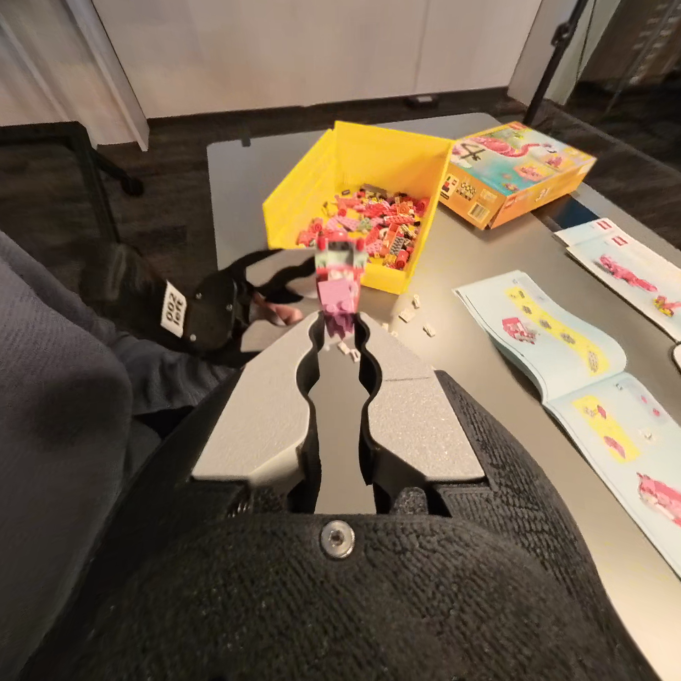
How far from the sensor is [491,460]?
0.067 m

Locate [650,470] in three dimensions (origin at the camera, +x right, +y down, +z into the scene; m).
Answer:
(0.319, 0.134, 0.294)

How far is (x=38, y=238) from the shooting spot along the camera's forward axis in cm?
151.0

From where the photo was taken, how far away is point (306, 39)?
2171mm

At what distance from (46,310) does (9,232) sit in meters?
2.077

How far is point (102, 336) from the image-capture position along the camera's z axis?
32.9 centimetres

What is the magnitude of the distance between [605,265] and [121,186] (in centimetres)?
242.2

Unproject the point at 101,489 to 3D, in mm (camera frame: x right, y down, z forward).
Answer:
(-195, 121, 233)

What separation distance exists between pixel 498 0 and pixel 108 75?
2.980 meters

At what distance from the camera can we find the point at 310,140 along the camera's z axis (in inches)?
27.41

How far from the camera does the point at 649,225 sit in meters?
1.680

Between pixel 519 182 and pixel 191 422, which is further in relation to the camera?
pixel 519 182

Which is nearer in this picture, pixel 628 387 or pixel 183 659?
pixel 183 659

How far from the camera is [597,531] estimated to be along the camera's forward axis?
0.266 m

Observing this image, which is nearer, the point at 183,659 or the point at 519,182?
the point at 183,659

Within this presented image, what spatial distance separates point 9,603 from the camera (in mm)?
161

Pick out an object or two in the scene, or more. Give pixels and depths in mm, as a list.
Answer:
- printed cardboard box (516, 173): 500 mm
- open-fronted bin (353, 162): 549 mm
- grey table (460, 287): 432 mm

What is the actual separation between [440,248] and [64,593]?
0.562m
